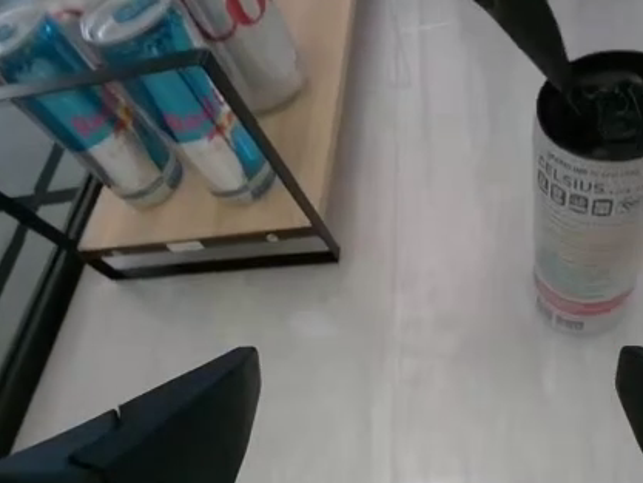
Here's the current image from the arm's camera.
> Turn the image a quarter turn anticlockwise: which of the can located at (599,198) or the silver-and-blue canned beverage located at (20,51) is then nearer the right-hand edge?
the can
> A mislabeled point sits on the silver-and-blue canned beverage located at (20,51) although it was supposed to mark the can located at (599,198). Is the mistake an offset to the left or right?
left
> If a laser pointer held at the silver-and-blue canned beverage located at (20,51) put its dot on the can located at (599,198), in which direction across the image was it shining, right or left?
right
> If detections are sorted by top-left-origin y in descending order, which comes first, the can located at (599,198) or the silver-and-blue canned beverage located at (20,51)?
the can
